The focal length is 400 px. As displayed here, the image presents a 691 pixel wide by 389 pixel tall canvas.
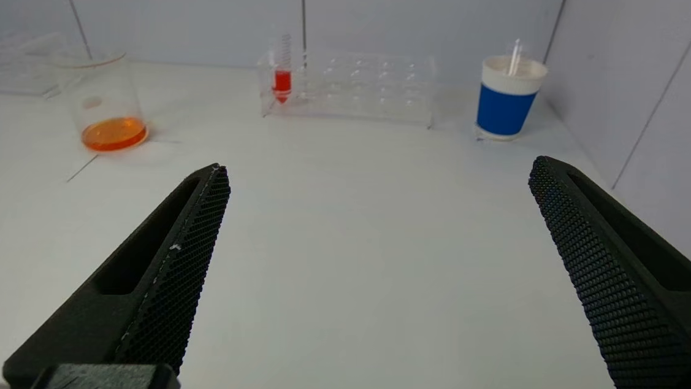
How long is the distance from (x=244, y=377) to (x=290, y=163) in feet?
0.833

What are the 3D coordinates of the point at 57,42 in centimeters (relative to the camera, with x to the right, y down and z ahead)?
(-50.3, -26.6, 69.2)

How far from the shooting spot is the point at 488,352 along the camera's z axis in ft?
0.920

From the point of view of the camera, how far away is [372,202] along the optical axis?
410 millimetres

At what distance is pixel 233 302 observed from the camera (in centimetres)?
30.9

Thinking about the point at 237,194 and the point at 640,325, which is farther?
the point at 237,194

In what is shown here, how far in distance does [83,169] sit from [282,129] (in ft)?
0.763

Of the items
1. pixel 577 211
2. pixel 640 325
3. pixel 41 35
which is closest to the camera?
pixel 640 325

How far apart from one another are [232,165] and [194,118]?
0.135m

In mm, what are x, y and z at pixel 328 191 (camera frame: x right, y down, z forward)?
(-17, -3, 423)

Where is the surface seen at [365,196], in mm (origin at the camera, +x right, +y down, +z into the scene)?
(20, 2, 417)

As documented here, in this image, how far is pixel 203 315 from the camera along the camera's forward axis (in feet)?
0.979

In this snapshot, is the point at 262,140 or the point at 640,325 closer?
the point at 640,325

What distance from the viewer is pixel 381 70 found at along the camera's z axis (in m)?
0.676

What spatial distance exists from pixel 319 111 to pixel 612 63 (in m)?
0.365

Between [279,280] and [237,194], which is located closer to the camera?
[279,280]

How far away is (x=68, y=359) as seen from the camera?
6.4cm

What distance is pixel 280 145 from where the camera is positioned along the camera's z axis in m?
0.493

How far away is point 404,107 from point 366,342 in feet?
1.128

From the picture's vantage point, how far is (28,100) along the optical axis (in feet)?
1.892

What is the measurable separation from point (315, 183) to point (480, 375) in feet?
0.804

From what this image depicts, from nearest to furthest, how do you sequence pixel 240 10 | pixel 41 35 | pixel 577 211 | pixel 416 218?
pixel 577 211, pixel 416 218, pixel 240 10, pixel 41 35

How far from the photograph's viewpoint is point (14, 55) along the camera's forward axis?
0.665 metres
